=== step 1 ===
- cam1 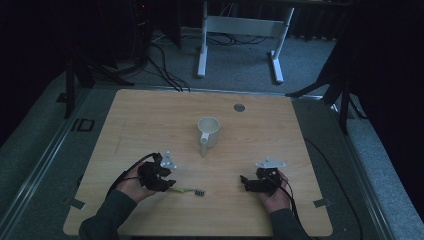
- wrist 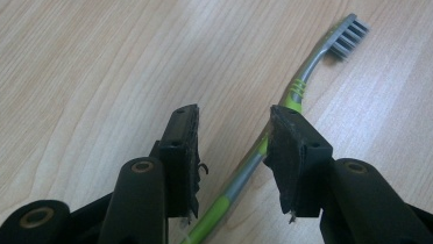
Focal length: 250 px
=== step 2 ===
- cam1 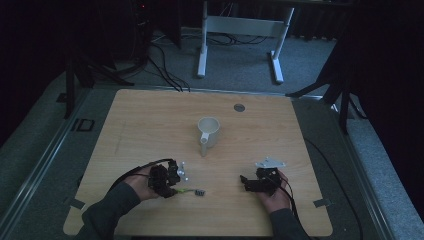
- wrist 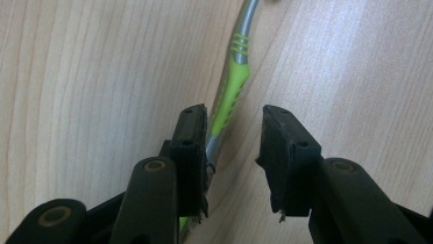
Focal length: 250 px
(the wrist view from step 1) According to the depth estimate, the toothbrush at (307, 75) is 0.153 metres from the camera.
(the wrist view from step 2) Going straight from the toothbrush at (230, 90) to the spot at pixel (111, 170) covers 0.079 metres.
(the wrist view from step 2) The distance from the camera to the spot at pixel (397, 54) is 0.127 metres.
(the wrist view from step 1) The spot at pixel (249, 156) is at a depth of 0.153 metres.
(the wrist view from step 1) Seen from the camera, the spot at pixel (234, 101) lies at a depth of 0.160 metres.
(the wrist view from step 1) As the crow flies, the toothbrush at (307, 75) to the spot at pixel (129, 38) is 0.119 metres.
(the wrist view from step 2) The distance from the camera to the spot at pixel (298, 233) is 0.137 metres.
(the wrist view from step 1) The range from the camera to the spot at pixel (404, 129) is 0.152 metres.
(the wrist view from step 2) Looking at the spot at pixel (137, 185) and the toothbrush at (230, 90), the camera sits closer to the spot at pixel (137, 185).
